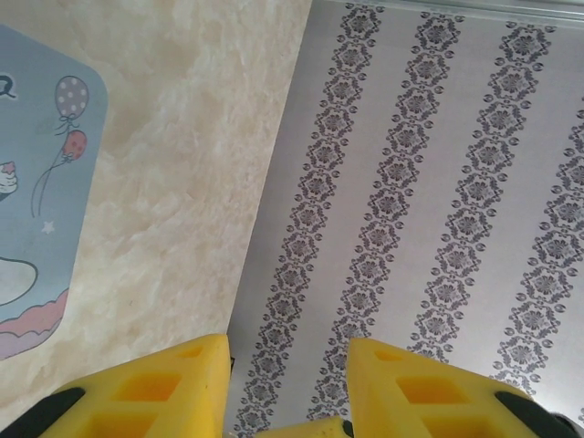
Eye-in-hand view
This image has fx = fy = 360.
[INFO] the spot at 142,27 vs the spot at 254,383 nearer camera: the spot at 142,27
[INFO] the spot at 370,111 vs the spot at 108,149 nearer camera: the spot at 108,149
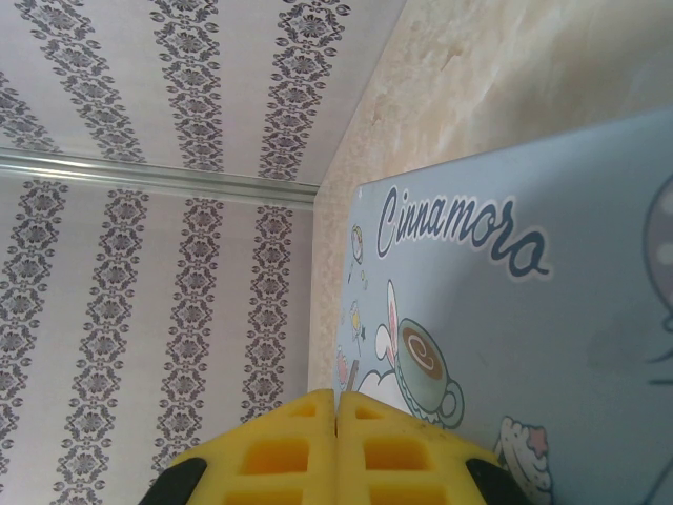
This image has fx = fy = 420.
[INFO] the spot at 162,69 vs the spot at 326,116 nearer camera: the spot at 162,69
[INFO] the spot at 264,230 vs the spot at 654,380 nearer camera: the spot at 654,380
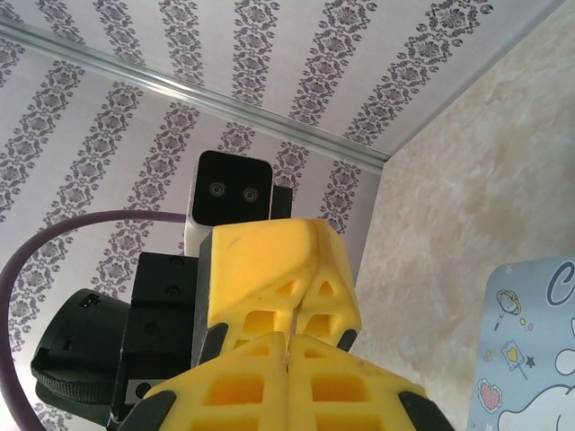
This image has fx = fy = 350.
[INFO] the spot at 175,79 vs the spot at 225,209 nearer camera: the spot at 225,209
[INFO] the spot at 355,30 vs the spot at 136,49 nearer camera: the spot at 355,30
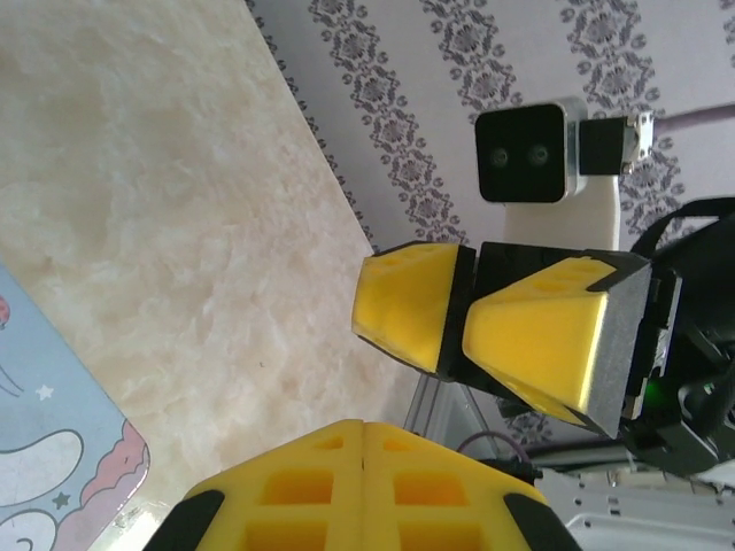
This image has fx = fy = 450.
[INFO] the spot at 293,158 vs the spot at 380,490 nearer camera: the spot at 380,490
[INFO] the spot at 453,408 vs the spot at 520,77 nearer camera: the spot at 520,77
